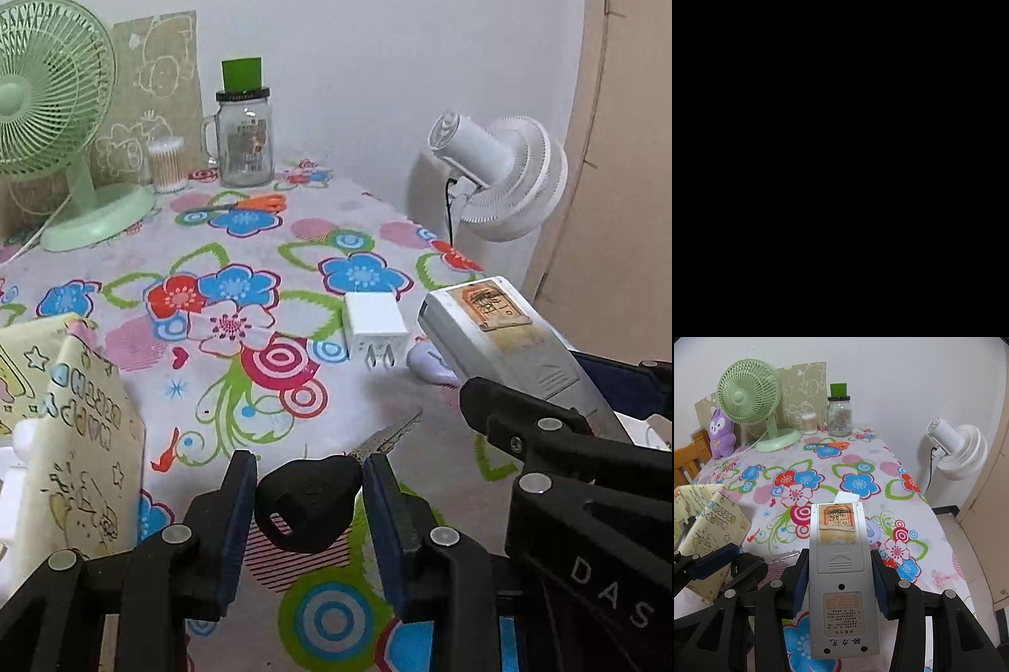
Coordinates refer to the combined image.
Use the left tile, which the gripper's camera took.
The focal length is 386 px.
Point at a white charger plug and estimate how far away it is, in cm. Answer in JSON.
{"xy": [373, 325], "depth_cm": 25.4}
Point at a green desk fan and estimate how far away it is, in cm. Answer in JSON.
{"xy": [29, 111], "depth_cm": 23.9}
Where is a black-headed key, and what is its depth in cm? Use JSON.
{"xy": [310, 508], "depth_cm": 11.0}
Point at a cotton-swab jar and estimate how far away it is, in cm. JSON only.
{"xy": [167, 165], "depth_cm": 47.1}
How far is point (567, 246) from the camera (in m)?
0.994
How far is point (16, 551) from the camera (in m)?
0.082
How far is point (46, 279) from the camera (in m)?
0.356
